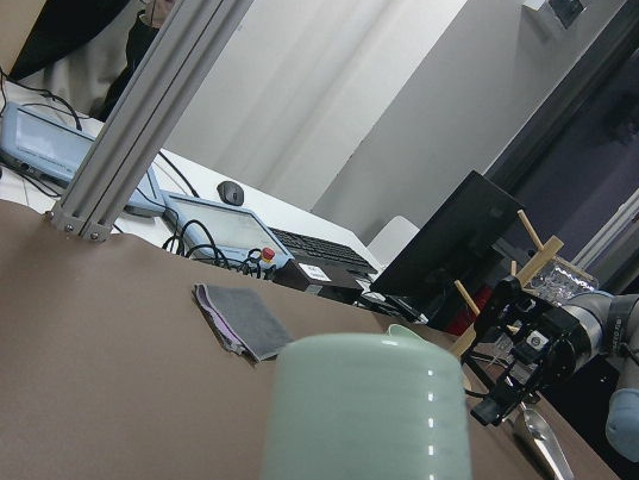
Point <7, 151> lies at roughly 0.905 metres from the camera.
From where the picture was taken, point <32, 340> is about 0.497 metres away.
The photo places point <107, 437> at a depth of 0.460 metres.
